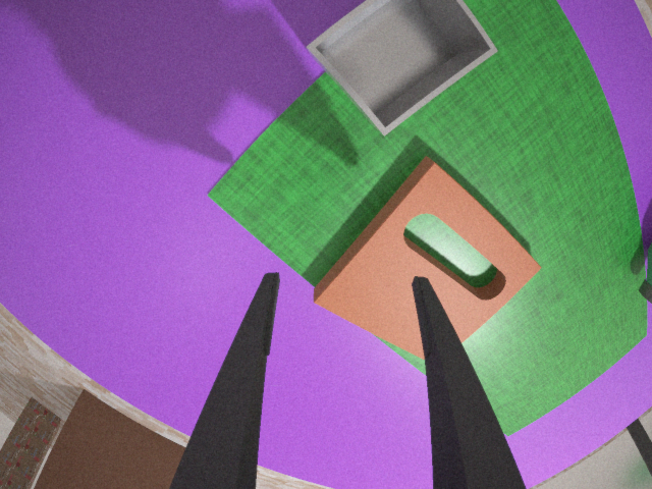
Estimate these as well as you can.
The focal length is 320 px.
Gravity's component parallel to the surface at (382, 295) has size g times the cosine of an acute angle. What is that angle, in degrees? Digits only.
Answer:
90
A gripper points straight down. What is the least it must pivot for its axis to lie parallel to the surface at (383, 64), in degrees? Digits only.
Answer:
90
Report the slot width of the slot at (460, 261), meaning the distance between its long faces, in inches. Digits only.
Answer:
1
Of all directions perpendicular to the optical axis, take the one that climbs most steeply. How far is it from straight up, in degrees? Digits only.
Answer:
61
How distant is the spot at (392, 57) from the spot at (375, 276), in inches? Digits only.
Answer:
5
